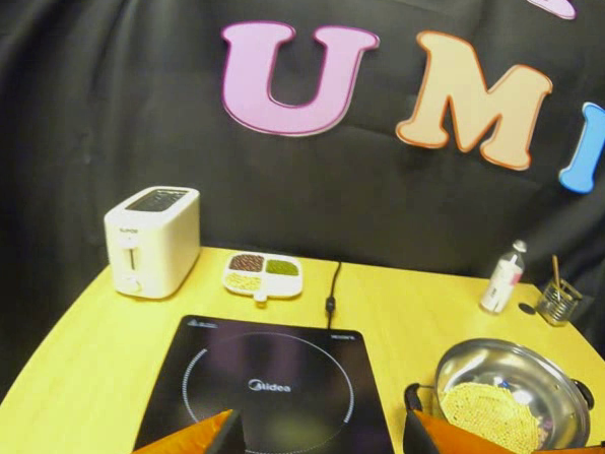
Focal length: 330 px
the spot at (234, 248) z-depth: 0.745 m
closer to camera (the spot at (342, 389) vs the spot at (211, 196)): the spot at (342, 389)
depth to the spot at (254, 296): 0.559 m
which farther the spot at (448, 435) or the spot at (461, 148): the spot at (461, 148)
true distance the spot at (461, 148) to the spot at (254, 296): 0.543 m
